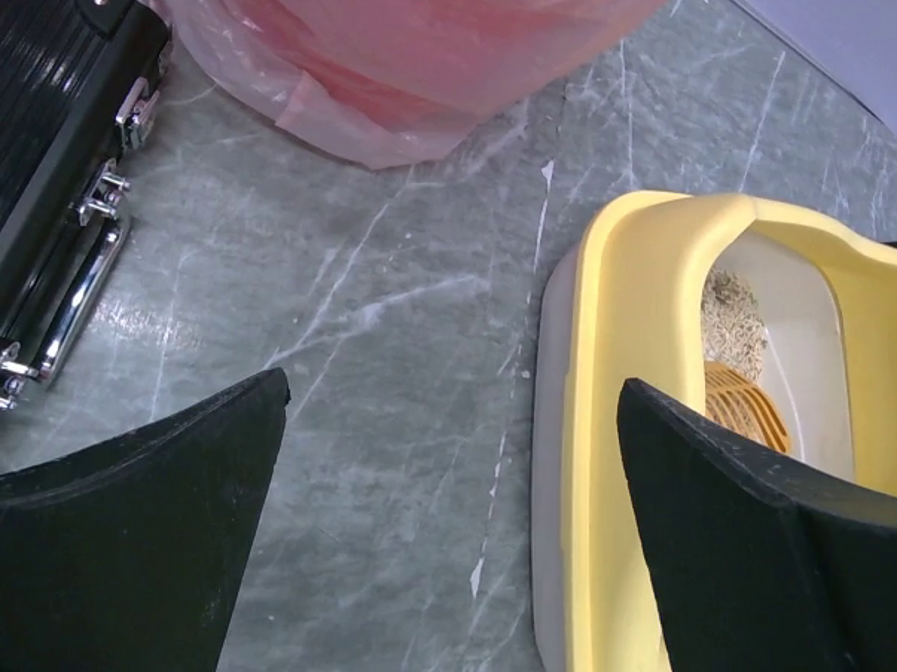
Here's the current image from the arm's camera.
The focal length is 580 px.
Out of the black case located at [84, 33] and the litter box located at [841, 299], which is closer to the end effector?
The black case is the closer one.
